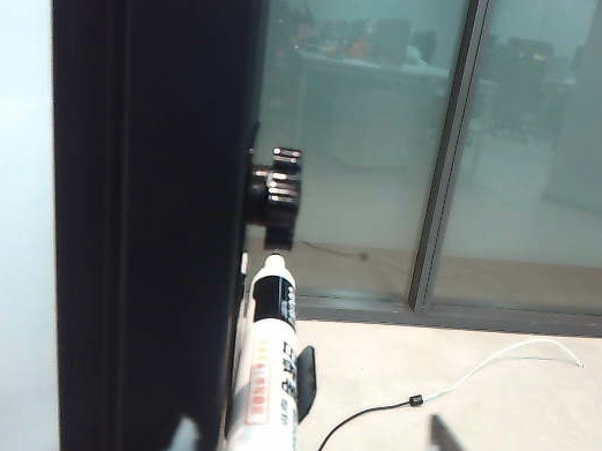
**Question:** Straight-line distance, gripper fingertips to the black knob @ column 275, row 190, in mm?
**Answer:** 44

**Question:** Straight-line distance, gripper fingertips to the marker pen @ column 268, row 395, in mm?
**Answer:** 24

